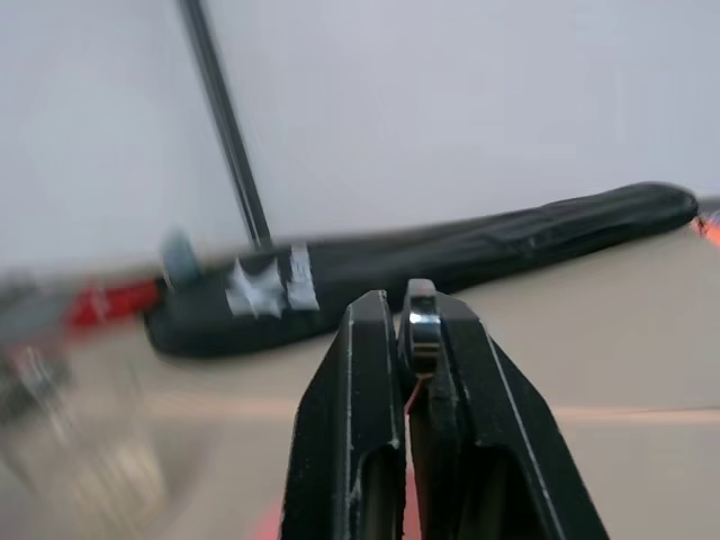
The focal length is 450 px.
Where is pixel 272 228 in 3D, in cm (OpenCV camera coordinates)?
(-16.7, -8.0, 89.1)

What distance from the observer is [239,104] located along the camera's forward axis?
810mm

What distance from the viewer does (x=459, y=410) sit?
62 millimetres

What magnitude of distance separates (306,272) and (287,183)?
0.37 metres

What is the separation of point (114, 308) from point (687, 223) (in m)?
0.72

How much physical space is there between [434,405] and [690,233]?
1.976 ft

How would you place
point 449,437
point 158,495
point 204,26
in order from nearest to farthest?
point 449,437, point 158,495, point 204,26

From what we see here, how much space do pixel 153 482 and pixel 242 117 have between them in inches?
26.32

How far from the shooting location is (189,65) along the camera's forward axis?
80.1 centimetres

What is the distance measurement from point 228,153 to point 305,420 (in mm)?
856

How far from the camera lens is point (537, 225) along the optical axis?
521mm

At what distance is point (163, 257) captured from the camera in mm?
602

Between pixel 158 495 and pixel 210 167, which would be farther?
pixel 210 167

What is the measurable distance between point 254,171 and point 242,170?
0.078 feet

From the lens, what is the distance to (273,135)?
0.82 metres

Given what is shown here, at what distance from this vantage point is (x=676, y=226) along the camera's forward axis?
0.52m

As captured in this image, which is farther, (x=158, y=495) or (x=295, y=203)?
(x=295, y=203)

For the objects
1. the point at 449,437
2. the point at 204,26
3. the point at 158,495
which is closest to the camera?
the point at 449,437

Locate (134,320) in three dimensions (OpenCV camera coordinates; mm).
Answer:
(-279, 65, 553)

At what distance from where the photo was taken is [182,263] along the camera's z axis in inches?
23.11

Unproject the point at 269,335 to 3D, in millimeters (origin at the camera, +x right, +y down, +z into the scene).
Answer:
(-87, 67, 445)

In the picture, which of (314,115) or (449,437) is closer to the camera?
(449,437)

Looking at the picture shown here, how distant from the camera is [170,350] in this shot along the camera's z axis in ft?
1.50
